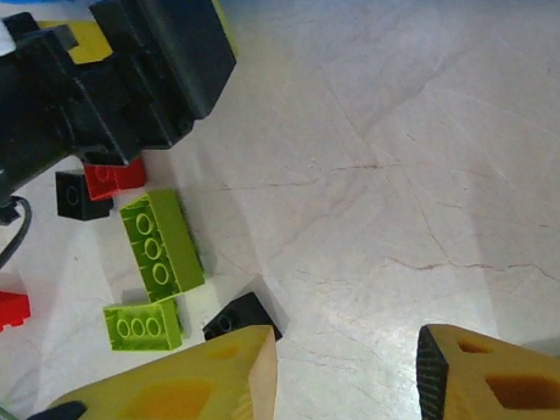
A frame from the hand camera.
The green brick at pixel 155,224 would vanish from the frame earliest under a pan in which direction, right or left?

Right.

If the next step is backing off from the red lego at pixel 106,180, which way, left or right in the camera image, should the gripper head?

Right.

